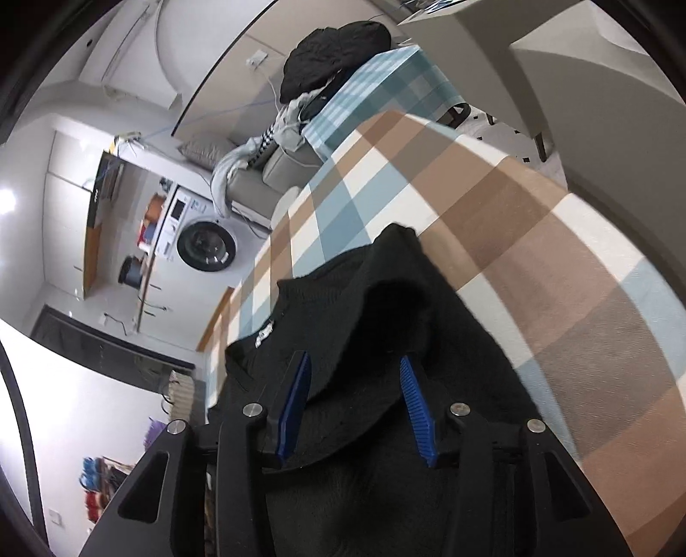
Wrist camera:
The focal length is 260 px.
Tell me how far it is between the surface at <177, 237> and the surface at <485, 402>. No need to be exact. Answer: 2.24 metres.
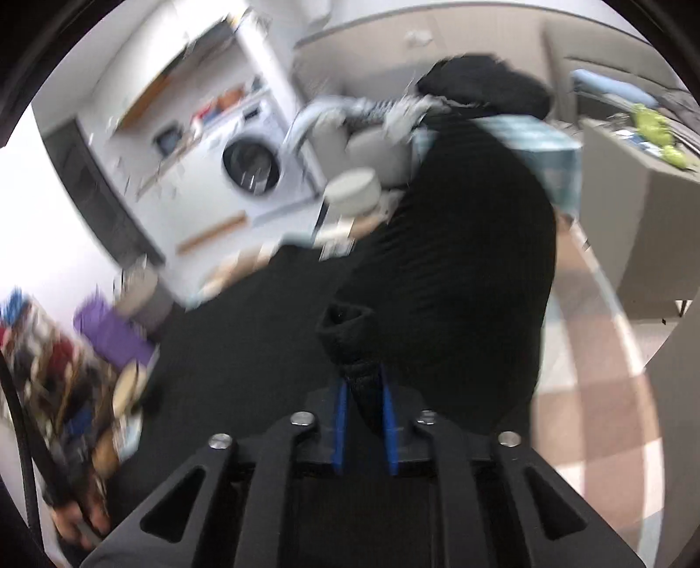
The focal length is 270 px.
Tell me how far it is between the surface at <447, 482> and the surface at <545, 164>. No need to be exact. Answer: 1.01 metres.
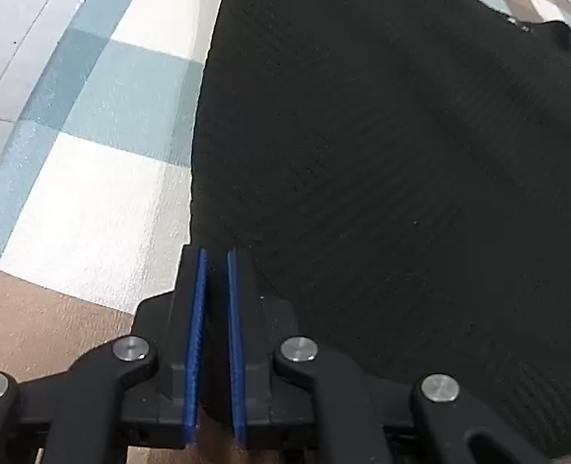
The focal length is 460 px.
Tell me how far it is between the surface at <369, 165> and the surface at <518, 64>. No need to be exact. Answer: 0.21 metres.
